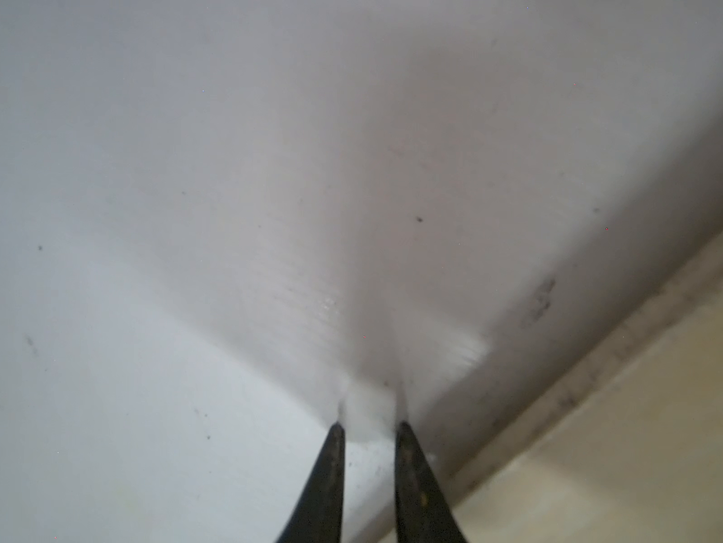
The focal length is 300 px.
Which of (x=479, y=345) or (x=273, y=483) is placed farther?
(x=273, y=483)

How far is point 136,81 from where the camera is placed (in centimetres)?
6.8

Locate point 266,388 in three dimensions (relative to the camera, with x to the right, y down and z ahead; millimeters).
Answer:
(-29, 34, 96)

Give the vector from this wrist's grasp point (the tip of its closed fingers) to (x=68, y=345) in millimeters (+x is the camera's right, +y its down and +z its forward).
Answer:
(-99, -26, 7)

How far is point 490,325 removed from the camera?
2.93 inches

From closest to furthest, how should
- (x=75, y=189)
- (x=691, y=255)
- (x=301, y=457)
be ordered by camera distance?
(x=691, y=255) → (x=75, y=189) → (x=301, y=457)

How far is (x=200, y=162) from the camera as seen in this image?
0.072 m

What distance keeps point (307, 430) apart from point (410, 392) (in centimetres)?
3.8

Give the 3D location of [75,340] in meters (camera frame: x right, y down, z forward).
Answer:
(-0.093, 0.021, 0.102)

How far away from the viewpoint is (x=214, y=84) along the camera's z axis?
0.065 meters

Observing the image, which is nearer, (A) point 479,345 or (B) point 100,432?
(A) point 479,345

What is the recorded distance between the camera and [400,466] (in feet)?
0.273

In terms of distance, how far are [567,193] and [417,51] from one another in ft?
0.128

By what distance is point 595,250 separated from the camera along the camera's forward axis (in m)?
0.062

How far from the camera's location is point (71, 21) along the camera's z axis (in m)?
0.065

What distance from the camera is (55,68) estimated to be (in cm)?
7.0

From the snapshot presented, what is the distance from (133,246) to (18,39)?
0.156 feet

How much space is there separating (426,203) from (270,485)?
0.109 meters

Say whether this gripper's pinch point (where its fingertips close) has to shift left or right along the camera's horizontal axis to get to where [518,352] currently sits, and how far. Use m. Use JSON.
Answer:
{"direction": "right", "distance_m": 0.037}

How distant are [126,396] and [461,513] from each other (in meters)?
0.113

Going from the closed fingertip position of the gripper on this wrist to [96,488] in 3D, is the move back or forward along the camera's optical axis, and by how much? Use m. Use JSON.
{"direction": "forward", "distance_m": 0.038}

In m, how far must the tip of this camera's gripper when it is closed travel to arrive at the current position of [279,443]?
0.031

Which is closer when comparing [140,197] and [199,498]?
[140,197]

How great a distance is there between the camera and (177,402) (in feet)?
0.342

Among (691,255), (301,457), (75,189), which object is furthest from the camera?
(301,457)

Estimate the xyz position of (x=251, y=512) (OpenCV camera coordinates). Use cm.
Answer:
(-4.3, 8.8, 12.1)

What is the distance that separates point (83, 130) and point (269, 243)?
2.00 inches
